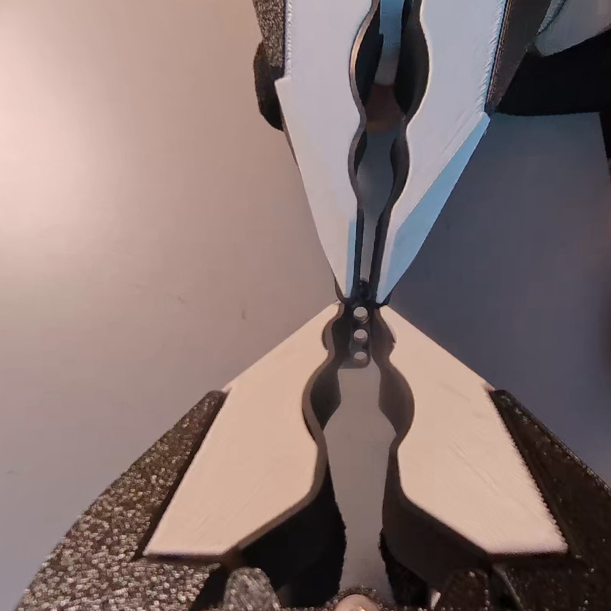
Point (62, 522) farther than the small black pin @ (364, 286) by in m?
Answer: 0.023
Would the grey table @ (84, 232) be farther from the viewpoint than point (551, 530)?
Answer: yes
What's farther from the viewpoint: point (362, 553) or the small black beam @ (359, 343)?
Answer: point (362, 553)
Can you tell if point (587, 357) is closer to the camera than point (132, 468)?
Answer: no
